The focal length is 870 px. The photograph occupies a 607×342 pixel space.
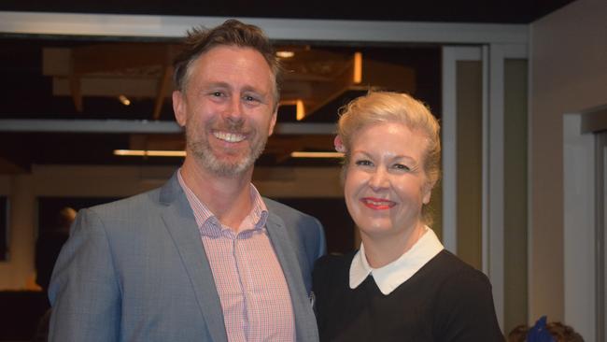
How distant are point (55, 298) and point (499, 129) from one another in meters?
2.66

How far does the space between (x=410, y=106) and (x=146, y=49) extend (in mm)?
2717

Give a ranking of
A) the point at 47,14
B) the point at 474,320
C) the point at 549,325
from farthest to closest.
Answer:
the point at 47,14 > the point at 549,325 > the point at 474,320

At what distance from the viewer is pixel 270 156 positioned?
245 inches

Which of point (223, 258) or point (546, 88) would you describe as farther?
point (546, 88)

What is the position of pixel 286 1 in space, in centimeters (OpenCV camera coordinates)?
(-7, -73, 374)

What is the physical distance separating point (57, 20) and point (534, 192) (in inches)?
93.1

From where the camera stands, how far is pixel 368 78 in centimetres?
500

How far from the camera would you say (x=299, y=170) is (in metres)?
6.19

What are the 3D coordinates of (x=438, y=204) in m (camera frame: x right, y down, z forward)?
(0.68, 0.17, 4.40)

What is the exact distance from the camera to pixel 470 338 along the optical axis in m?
2.04

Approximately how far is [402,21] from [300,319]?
2158 millimetres

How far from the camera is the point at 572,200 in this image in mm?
3805

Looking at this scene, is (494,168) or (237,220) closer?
(237,220)

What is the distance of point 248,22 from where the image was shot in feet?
13.4

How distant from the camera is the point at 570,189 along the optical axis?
3816 millimetres

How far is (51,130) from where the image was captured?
5258 millimetres

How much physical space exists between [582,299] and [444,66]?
1.29 meters

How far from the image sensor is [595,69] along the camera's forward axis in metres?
3.50

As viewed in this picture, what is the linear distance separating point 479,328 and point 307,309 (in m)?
0.50

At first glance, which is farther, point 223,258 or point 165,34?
point 165,34

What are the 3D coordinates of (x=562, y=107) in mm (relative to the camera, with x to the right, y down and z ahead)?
(1140, -277, 3832)

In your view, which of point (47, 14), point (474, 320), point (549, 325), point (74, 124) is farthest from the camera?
point (74, 124)
